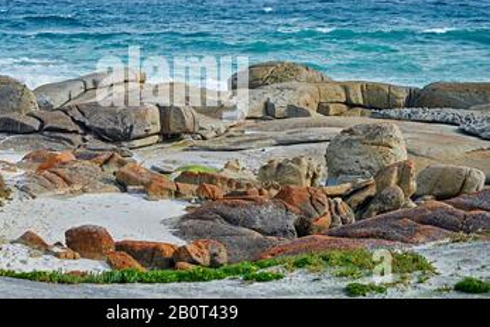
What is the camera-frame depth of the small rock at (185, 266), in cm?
1603.1
